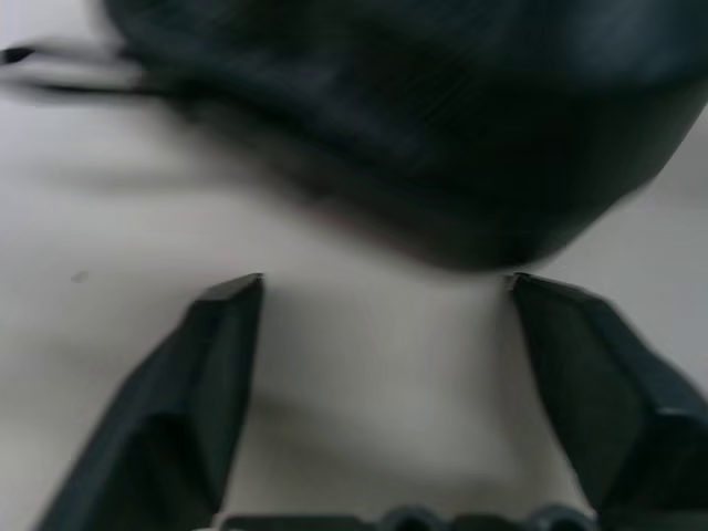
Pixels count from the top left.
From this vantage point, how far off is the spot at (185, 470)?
Maybe 66 mm.
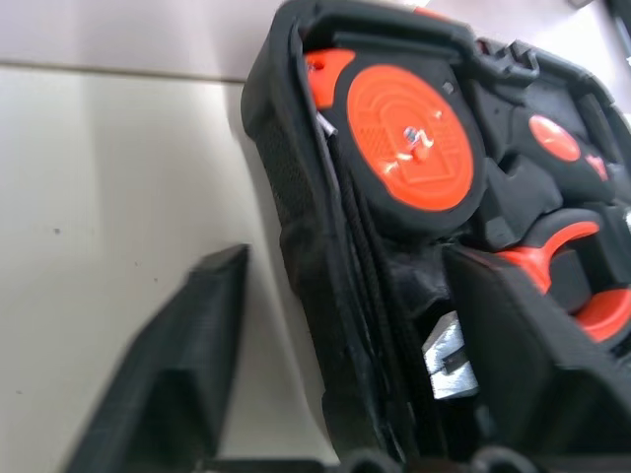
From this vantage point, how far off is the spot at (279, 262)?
Maybe 108 mm.
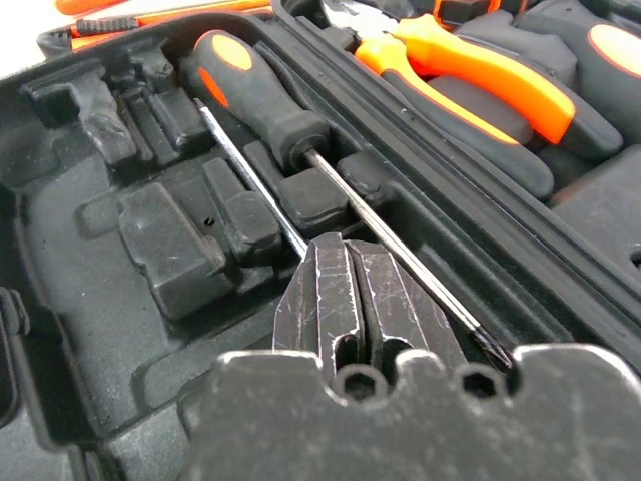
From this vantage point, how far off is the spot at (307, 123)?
Maybe 142 mm.
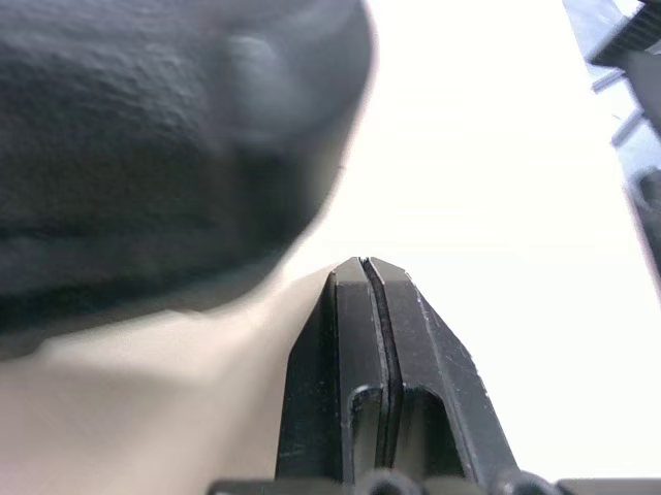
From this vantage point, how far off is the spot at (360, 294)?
Maybe 75 mm.
